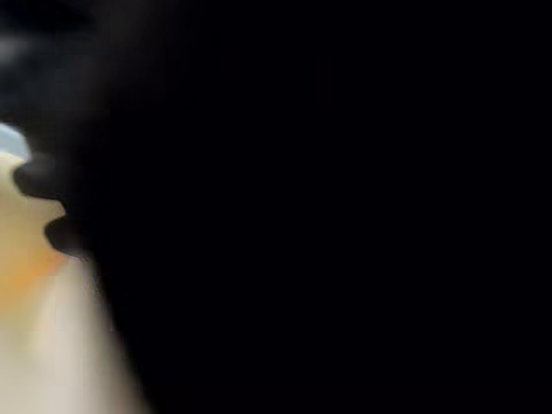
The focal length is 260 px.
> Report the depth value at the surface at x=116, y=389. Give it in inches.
2.4 inches.
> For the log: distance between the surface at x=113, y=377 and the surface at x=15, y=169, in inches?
2.1 inches.
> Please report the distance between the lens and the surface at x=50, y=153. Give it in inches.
2.4 inches.
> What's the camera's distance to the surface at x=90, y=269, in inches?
2.2 inches.
